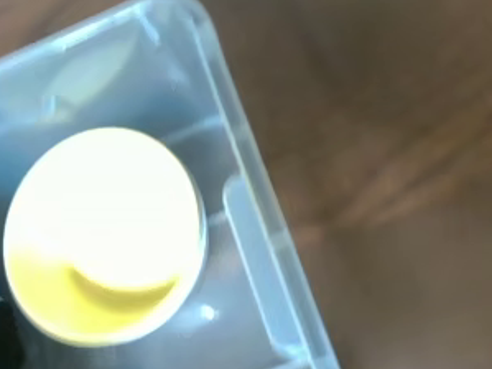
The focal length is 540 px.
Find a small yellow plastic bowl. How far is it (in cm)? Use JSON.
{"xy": [104, 226], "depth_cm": 34.1}
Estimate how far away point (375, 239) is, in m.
0.337
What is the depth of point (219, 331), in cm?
33.6
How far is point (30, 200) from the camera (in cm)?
31.3
